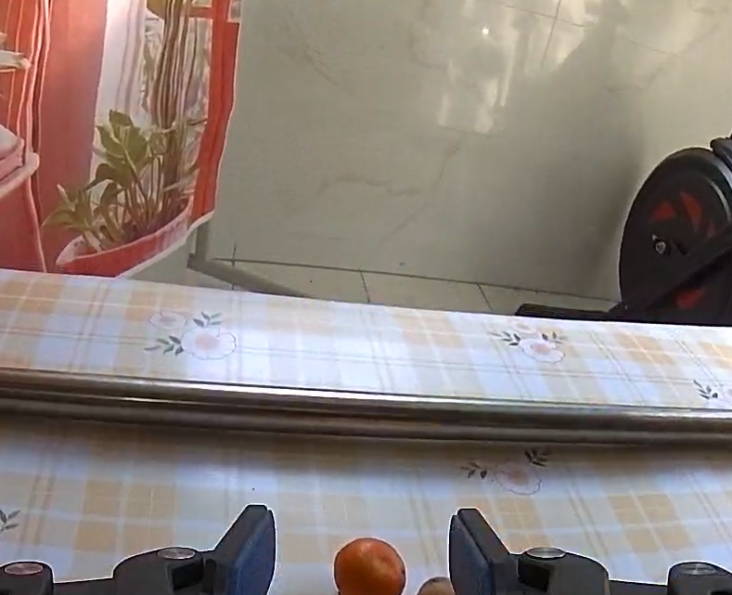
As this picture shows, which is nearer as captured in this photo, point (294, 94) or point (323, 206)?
point (294, 94)

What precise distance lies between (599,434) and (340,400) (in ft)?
0.596

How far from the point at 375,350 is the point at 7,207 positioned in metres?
0.541

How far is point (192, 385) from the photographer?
388 millimetres

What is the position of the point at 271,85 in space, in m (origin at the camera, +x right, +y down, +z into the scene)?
(-0.189, -0.430, 1.355)

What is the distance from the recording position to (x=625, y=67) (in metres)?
1.472

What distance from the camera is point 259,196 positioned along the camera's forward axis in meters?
1.464

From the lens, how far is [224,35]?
1.136 meters

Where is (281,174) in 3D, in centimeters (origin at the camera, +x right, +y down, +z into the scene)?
(-17.8, -26.1, 145.5)

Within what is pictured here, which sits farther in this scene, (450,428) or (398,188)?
(398,188)

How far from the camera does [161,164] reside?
1084 millimetres

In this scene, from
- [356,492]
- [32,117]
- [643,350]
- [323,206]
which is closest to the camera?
[356,492]

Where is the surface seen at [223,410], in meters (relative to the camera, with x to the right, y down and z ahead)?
(-0.082, 0.064, 0.391)

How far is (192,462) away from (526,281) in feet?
4.726

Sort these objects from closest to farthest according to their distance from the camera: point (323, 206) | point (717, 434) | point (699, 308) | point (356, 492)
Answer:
1. point (356, 492)
2. point (717, 434)
3. point (699, 308)
4. point (323, 206)

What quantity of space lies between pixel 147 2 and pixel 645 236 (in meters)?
1.122

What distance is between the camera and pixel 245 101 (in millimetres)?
1353

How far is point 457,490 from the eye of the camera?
396 mm

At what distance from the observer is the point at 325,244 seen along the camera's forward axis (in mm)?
1559

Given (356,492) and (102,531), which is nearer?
(102,531)

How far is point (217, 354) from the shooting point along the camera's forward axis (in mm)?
466

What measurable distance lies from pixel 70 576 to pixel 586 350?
0.445 meters

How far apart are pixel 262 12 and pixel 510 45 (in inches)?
20.81
